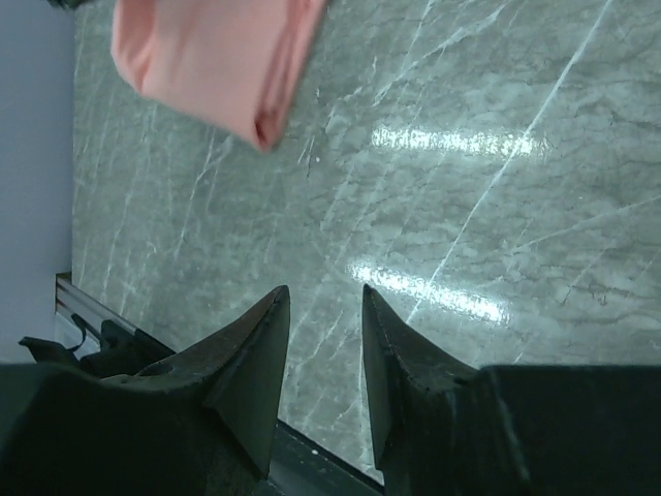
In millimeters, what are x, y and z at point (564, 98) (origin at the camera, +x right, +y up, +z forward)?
(133, 87, 236)

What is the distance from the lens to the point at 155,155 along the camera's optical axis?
0.50 metres

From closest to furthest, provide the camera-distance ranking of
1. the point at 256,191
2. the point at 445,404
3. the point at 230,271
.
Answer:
the point at 445,404 → the point at 256,191 → the point at 230,271

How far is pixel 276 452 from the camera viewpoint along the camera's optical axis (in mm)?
403

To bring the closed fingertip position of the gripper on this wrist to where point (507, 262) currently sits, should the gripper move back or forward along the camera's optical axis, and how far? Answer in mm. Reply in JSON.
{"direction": "forward", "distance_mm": 113}

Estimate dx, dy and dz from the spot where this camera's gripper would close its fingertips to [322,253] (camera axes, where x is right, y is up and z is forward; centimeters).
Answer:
(-0.9, 1.2, 20.5)

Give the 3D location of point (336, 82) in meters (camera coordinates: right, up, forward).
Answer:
(-0.002, 0.135, 0.333)

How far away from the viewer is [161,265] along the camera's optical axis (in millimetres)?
511

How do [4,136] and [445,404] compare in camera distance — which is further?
[4,136]

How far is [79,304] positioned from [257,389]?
2.324ft

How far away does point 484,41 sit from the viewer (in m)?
0.26

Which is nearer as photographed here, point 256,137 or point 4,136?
point 256,137

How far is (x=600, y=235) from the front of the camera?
0.23 metres

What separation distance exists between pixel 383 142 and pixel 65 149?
0.62 meters

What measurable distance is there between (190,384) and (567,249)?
241 mm

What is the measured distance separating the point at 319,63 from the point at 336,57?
0.02 meters

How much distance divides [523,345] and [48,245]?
29.91 inches

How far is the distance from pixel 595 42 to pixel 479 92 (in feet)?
0.22

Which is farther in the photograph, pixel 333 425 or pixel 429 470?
pixel 333 425

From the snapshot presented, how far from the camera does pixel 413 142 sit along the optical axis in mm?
296

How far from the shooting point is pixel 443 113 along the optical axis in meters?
0.28

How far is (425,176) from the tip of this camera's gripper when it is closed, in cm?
17.2

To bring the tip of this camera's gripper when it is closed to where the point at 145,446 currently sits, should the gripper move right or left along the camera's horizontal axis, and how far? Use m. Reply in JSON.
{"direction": "left", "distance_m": 0.019}

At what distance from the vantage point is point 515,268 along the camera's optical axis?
259 millimetres

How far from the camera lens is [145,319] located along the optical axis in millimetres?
547

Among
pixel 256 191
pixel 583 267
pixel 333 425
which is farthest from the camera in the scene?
pixel 256 191

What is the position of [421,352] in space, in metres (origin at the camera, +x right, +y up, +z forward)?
(0.018, -0.023, 0.086)
